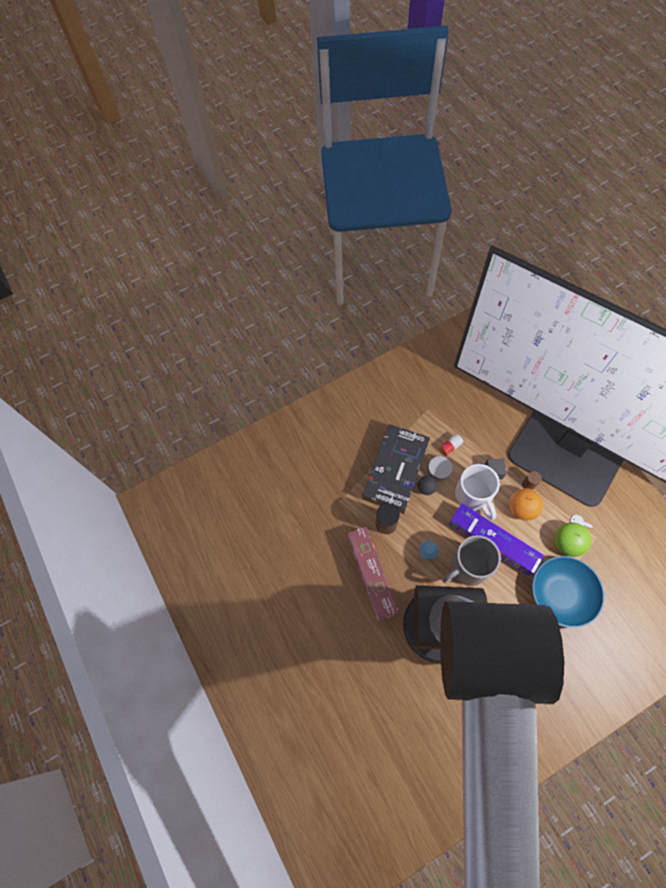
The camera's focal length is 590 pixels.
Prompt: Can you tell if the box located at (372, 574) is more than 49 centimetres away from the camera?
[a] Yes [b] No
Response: a

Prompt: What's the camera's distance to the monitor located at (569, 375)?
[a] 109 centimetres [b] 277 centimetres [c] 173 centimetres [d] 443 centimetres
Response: a

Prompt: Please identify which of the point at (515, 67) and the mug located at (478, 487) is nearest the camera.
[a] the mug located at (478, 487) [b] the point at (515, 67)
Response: a

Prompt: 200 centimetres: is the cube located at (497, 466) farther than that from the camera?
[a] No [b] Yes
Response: a

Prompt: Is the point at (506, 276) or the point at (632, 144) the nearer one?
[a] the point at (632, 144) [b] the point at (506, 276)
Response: b

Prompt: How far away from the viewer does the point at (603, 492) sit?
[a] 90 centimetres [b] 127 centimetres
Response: b

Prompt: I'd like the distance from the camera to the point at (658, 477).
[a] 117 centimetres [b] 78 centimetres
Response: a

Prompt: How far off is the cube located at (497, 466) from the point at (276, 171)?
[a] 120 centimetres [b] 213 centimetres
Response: b

